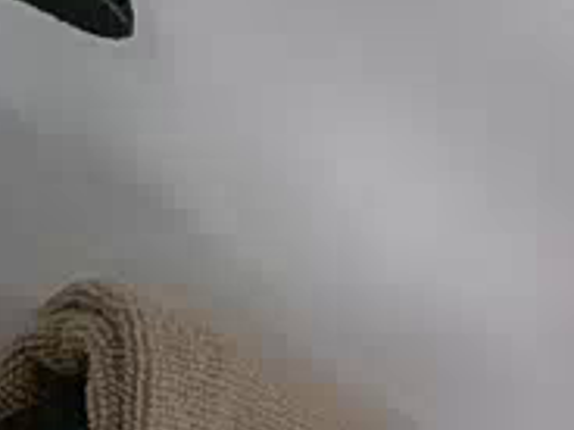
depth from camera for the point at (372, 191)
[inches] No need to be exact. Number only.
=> 11
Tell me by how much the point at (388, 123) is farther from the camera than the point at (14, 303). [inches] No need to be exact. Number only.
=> 3
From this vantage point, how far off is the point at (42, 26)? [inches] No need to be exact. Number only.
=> 8
